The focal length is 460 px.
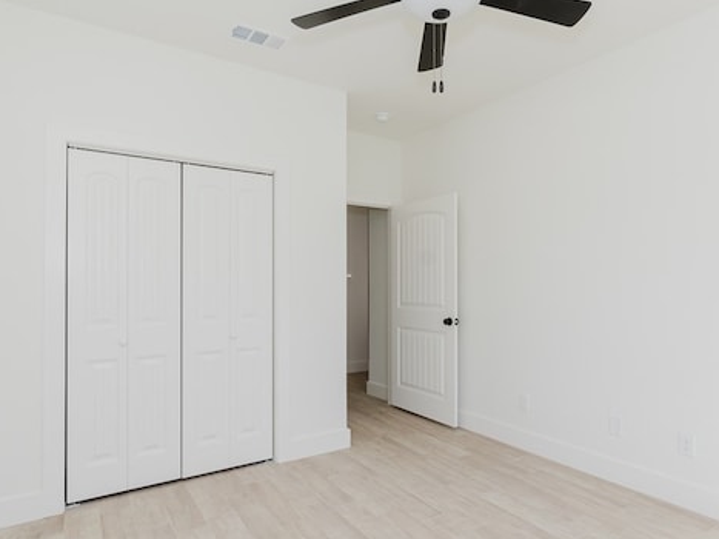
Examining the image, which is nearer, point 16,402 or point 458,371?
point 16,402

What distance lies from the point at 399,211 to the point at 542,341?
6.28ft

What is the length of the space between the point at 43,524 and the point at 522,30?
3.89 metres

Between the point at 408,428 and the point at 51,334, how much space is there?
2839 millimetres

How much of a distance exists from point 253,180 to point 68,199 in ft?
3.82

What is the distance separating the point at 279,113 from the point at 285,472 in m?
2.55

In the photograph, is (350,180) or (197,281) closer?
(197,281)

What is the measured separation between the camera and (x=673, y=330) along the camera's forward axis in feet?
9.17

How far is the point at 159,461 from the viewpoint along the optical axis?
2.92 meters

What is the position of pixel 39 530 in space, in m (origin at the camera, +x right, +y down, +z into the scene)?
(-1.67, 1.36, 2.39)

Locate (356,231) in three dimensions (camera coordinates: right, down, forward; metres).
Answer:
(-0.05, -0.56, 6.80)

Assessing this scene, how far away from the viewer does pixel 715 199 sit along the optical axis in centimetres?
263

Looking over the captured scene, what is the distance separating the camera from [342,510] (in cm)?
264

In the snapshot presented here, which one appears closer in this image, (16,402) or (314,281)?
(16,402)

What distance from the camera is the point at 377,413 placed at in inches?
179

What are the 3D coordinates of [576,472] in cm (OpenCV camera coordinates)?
(149, 139, 321)

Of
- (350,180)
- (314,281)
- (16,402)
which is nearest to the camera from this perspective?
(16,402)

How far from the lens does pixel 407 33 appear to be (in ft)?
9.32

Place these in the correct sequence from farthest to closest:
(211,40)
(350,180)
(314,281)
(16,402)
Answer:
(350,180) > (314,281) > (211,40) > (16,402)

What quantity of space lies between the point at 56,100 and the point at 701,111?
3698mm

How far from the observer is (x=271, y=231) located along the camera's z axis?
3395 millimetres

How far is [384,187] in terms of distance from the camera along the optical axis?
4825mm

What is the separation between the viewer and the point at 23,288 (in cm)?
251
